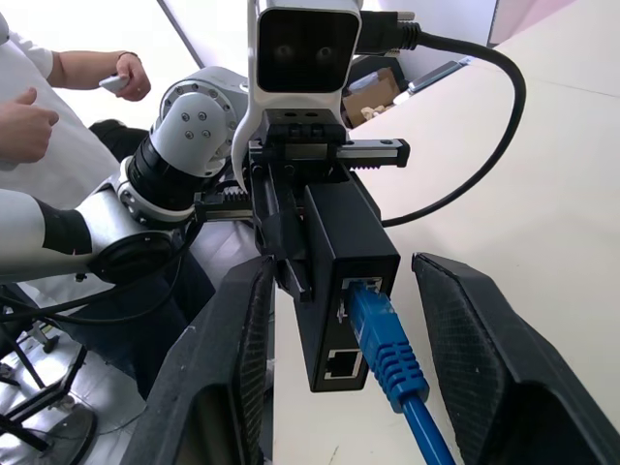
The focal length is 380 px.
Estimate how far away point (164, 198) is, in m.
0.27
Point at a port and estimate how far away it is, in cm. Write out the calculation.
Location: (343, 365)
Edge pixels: (326, 364), (360, 364)
Span in the image = 360 - 326 = 34 px
Physical span ≈ 1.1 cm
Distance = focal length × physical span / span in the image = 380 × 1.1 / 34 = 12.3 cm
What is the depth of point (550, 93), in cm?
41.2
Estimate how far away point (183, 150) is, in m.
0.24
